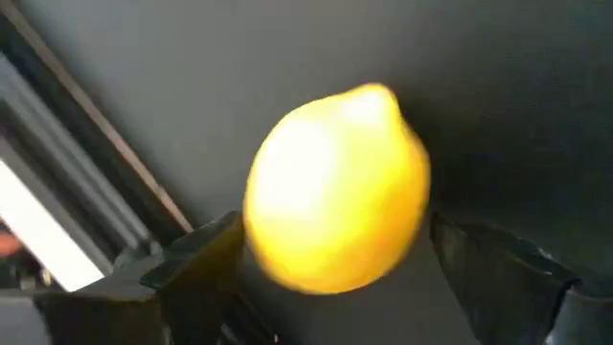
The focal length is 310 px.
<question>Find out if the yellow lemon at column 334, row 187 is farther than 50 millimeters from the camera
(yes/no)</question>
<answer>Yes.</answer>
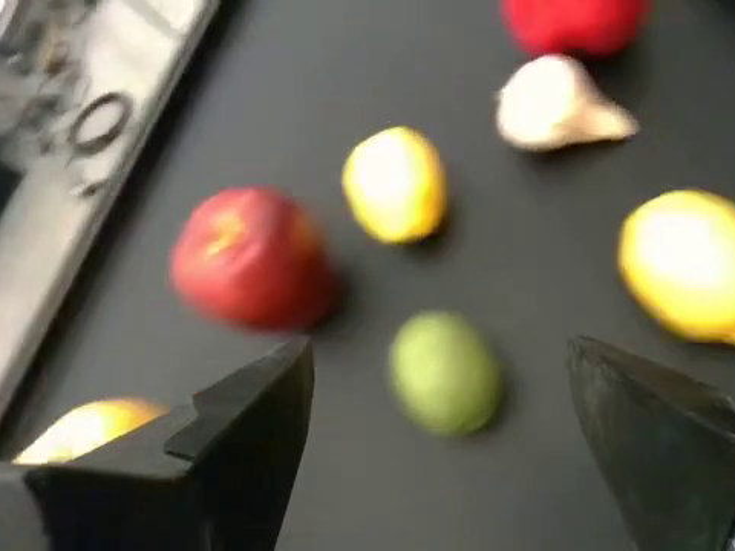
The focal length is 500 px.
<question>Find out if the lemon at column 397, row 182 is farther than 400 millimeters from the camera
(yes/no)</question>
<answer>No.</answer>
